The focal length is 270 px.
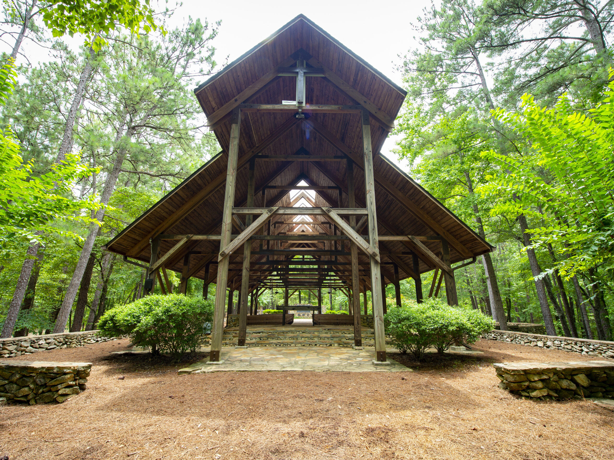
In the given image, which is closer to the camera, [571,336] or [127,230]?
[127,230]

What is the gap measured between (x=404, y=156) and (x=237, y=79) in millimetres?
10539

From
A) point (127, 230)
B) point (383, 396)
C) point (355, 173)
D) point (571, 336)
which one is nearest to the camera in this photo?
point (383, 396)

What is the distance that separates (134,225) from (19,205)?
10.9ft

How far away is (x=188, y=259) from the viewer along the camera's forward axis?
9930mm

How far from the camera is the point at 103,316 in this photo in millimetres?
6234

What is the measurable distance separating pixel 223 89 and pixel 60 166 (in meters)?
3.63

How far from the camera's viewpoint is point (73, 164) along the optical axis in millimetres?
5129

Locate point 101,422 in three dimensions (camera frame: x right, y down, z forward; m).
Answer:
(-2.25, 2.11, 2.96)

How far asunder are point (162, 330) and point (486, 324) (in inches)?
272

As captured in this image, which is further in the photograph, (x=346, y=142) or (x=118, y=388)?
(x=346, y=142)

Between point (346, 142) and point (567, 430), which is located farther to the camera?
point (346, 142)

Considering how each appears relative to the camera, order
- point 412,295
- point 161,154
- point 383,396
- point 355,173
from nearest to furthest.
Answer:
point 383,396, point 355,173, point 161,154, point 412,295

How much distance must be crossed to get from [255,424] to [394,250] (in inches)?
352

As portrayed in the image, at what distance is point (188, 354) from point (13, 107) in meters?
10.8

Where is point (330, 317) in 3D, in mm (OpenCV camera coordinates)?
(1291, 4763, 14766)

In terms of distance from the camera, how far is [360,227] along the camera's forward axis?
9.03m

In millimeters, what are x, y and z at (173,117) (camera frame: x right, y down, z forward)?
(-5710, -4817, 11562)

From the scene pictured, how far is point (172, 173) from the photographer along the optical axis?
39.2 feet

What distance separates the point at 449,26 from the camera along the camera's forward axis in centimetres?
1195

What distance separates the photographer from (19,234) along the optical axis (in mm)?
4312

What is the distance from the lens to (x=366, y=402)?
11.3 ft

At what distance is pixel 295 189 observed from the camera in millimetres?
10844
